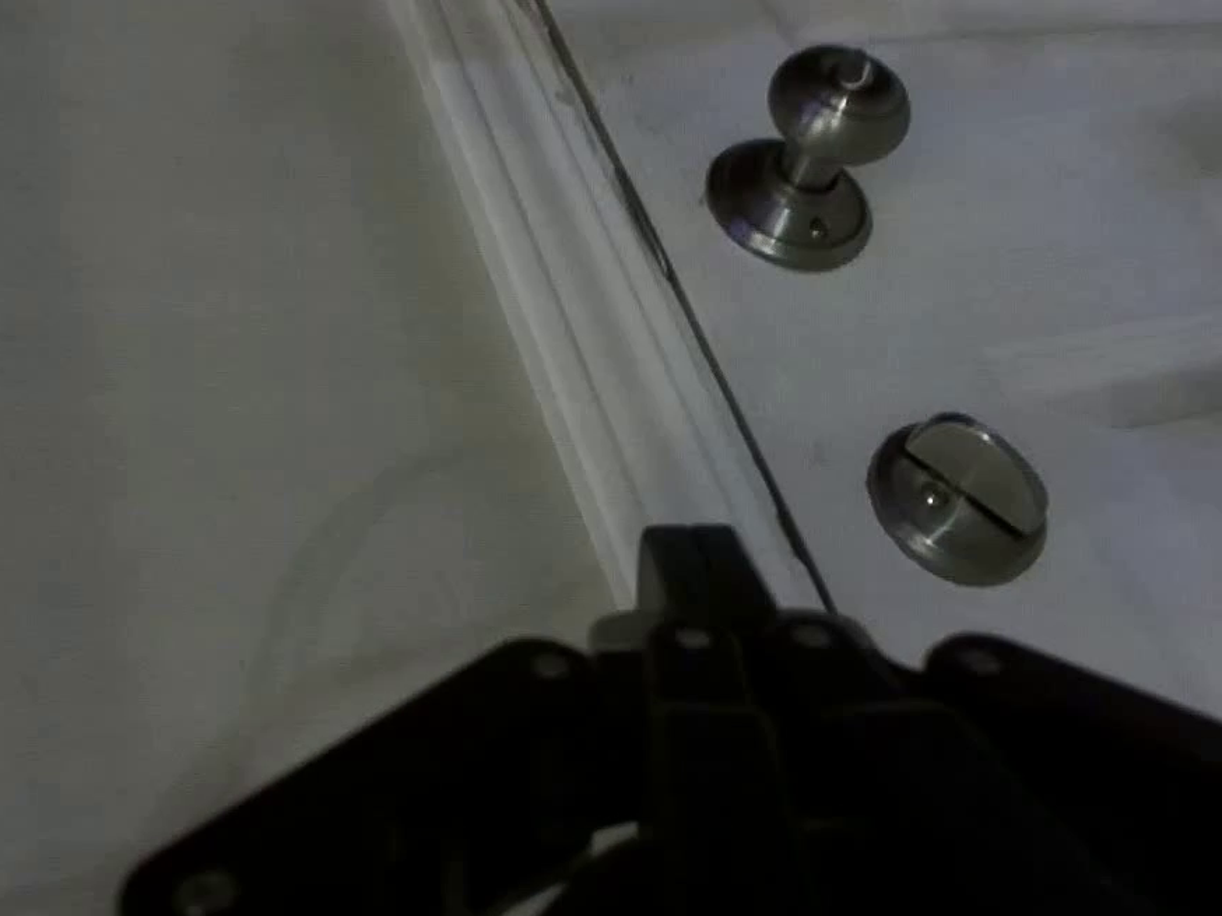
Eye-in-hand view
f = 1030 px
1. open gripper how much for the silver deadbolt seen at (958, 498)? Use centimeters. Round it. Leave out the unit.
6
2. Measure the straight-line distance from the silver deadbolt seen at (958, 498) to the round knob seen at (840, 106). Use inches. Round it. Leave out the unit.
6
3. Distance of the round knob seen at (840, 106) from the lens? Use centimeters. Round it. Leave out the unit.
36
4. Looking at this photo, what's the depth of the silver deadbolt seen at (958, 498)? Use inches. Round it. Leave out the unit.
14
